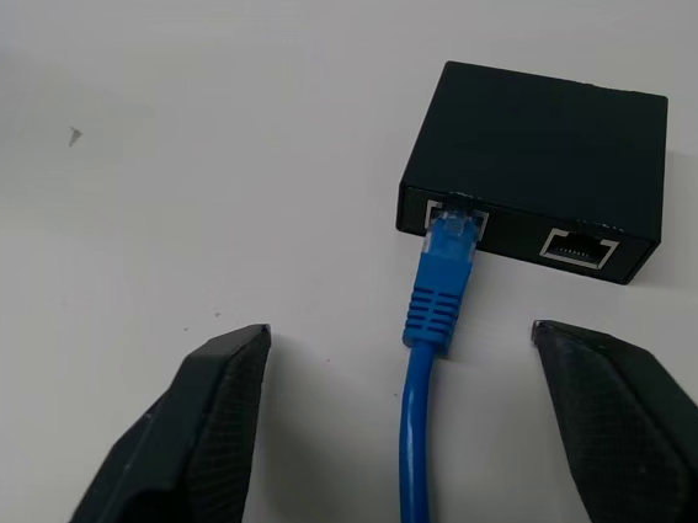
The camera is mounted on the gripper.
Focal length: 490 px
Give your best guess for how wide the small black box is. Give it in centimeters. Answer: 5.5cm.
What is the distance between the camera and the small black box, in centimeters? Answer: 11.4cm.
